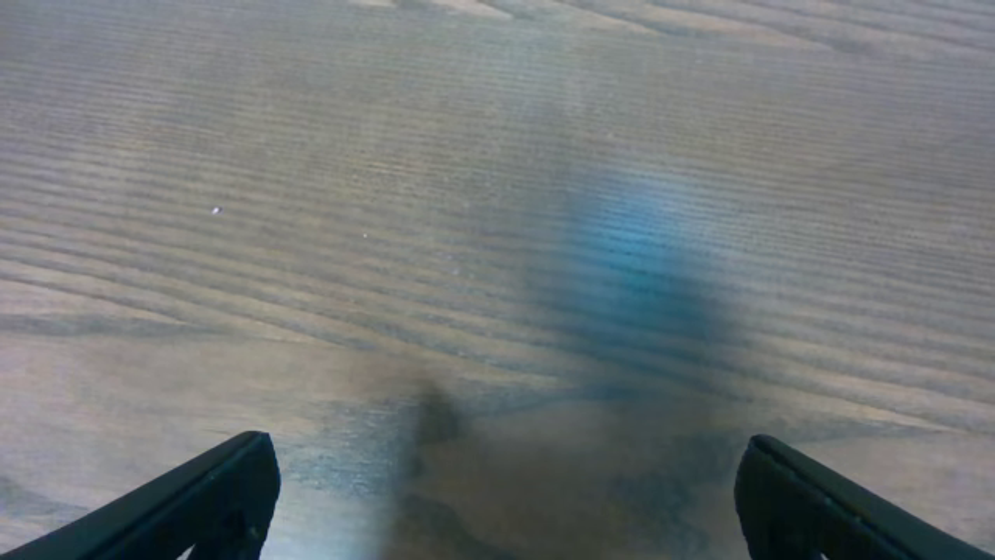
> By how much, and which way, is the faint bluish sheen at pixel (638,266) off to the side of the gripper?
53 mm to the right.
> depth of the faint bluish sheen at pixel (638,266)
It's about 194 mm away.
